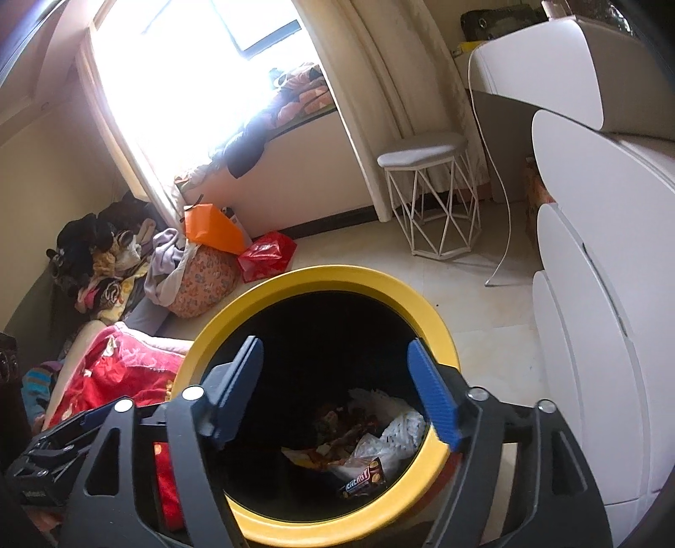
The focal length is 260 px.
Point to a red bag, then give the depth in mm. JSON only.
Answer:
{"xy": [266, 253], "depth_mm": 1443}

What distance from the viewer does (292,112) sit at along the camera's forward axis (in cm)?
106.9

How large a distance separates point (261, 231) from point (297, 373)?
1475mm

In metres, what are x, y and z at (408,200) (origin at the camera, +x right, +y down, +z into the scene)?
(0.305, -0.321, 1.035)

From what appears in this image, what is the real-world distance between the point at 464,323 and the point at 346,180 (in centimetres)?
92.4

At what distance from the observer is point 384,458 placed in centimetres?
19.2

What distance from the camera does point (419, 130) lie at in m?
0.93

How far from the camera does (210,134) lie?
4.987 ft

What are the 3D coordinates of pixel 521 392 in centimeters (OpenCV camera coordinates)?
(47.2, 29.5, 48.5)

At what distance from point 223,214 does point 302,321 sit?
1.39 metres

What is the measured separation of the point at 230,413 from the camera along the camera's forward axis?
0.240 feet

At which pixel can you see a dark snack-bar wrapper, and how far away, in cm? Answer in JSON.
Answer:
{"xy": [364, 479], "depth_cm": 18.2}

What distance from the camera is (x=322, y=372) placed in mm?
349

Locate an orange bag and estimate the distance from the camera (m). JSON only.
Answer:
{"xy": [213, 230], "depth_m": 1.383}

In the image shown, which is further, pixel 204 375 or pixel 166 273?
pixel 166 273

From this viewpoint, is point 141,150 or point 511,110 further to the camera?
point 141,150

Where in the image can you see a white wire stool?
(435, 198)

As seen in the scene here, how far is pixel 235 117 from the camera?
1218mm

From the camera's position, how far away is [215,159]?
1371 millimetres

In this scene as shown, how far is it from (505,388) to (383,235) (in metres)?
0.92

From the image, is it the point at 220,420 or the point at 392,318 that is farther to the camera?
the point at 392,318
